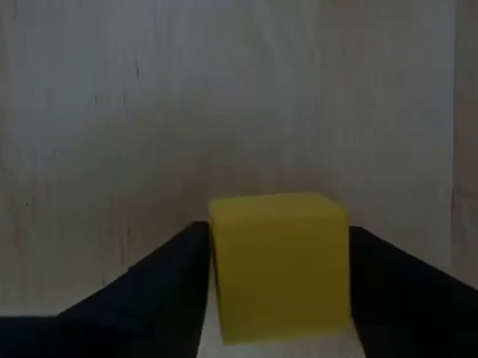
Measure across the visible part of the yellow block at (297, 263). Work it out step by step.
True size ~ 2.9 cm
Edges: (216, 272), (347, 259)
Apparent size = sqrt((347 - 216)**2 + (272 - 259)**2) = 132 px
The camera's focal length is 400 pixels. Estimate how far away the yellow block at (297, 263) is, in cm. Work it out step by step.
Distance from the camera = focal length * true size / apparent size = 400 * 2.9 / 132 = 8.8 cm
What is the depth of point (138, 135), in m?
0.109
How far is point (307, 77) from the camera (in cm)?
11.5
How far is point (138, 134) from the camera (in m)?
0.109
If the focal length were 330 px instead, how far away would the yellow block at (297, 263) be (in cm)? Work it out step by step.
Distance from the camera = focal length * true size / apparent size = 330 * 2.9 / 132 = 7.2 cm
